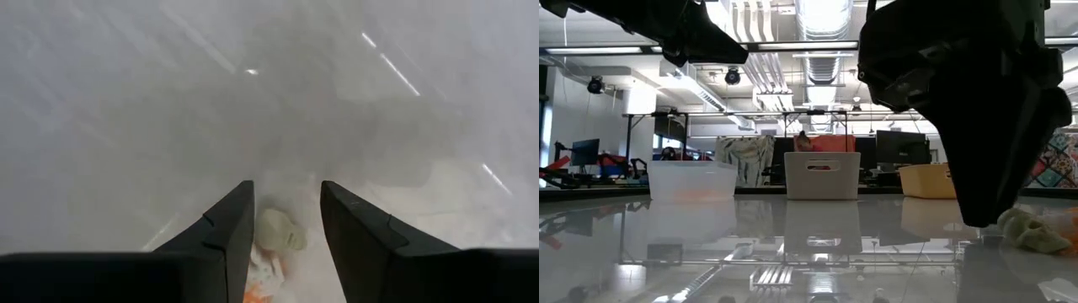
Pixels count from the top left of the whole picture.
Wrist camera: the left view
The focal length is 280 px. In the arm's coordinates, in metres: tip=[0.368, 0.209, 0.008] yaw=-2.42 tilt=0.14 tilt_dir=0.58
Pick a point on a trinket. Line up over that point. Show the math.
Trinket: at (281, 231)
Spot straight below the gripper: (295, 185)
Offset right in the picture ≈ -0.005 m
Offset up in the picture ≈ -0.019 m
Picture right, in the arm's axes = (cos(yaw), sin(yaw)) = (cos(-2.42), sin(-2.42)) = (-0.751, -0.661)
Picture up, in the arm's axes = (-sin(yaw), cos(yaw)) = (0.661, -0.751)
Move = offset right × picture right + offset up × picture up = -0.005 × (-0.751, -0.661) + (-0.019) × (0.661, -0.751) = (-0.009, 0.018) m
Target = tip + move = (0.368, 0.209) + (-0.009, 0.018) = (0.359, 0.227) m
Length of the move = √((-0.009)² + 0.018²) = 0.02012 m
Lined up before moving (within 0.02 m)? 0.02012 ≥ 0.02, so no
